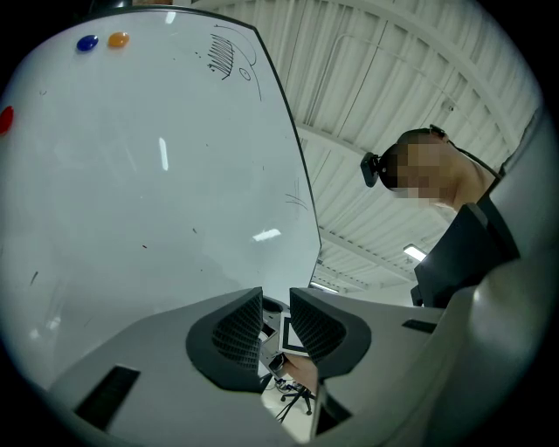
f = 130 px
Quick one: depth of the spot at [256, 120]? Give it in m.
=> 0.258
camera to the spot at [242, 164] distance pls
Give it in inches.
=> 9.7
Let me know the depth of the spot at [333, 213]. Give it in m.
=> 2.282
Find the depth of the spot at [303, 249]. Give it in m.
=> 0.622
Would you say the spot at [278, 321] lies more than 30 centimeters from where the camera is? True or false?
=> false
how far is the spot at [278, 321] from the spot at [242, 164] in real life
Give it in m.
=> 0.298
